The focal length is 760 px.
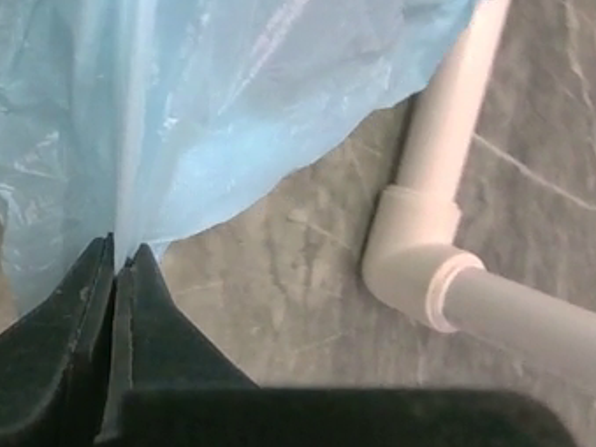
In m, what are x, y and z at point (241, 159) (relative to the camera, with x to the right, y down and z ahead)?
(-0.012, -0.013, 0.159)

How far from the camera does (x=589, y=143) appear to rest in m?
0.436

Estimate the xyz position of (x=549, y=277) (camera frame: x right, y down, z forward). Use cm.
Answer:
(13.0, 2.7, 44.4)

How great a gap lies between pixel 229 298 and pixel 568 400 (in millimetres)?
256

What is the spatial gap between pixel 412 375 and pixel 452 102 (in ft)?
0.462

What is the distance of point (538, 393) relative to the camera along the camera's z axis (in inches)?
18.38

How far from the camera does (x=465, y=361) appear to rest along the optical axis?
419 millimetres

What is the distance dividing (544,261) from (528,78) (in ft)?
0.333

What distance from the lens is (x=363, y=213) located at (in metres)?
0.349

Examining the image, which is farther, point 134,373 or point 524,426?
point 134,373

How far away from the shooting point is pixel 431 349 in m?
0.401

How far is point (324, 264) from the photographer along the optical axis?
344mm

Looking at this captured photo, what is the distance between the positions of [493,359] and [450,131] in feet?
0.497

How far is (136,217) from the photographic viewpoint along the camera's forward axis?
13.9 centimetres

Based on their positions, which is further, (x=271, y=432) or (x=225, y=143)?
(x=225, y=143)

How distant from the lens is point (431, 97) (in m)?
0.334

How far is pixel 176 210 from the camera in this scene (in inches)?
5.80

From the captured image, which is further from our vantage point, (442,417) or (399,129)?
(399,129)

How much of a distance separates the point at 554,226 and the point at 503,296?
14.9 centimetres

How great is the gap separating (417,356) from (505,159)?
0.106m

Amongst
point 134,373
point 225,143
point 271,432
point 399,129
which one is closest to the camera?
point 271,432

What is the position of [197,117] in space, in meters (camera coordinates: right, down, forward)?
(-0.020, -0.021, 0.147)

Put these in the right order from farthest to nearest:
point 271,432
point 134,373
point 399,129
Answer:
point 399,129
point 134,373
point 271,432
